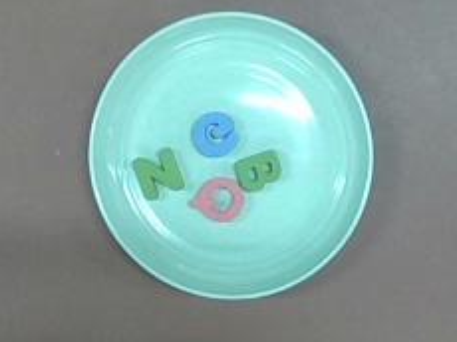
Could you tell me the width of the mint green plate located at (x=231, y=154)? I'd put it at 20 cm.
